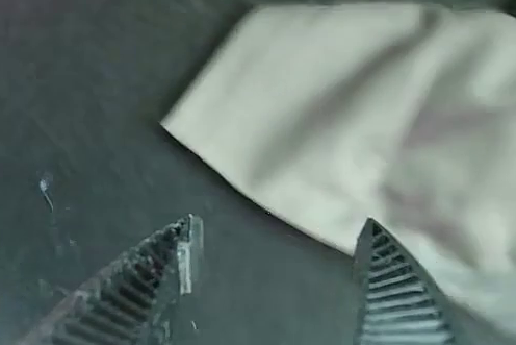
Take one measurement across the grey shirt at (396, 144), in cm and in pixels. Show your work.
Actual span ~ 12.3 cm
Opposite edges: (344, 252), (462, 10)
Apparent span = sqrt((462 - 344)**2 + (252 - 10)**2) = 269 px
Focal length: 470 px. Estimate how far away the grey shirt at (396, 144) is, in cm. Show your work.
Depth = focal length * actual span / apparent span = 470 * 12.3 / 269 = 21.5 cm
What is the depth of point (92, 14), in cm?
22.0
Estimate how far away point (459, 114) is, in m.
0.22
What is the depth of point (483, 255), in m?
0.23
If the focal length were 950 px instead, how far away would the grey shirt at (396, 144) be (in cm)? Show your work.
Depth = focal length * actual span / apparent span = 950 * 12.3 / 269 = 43.4 cm
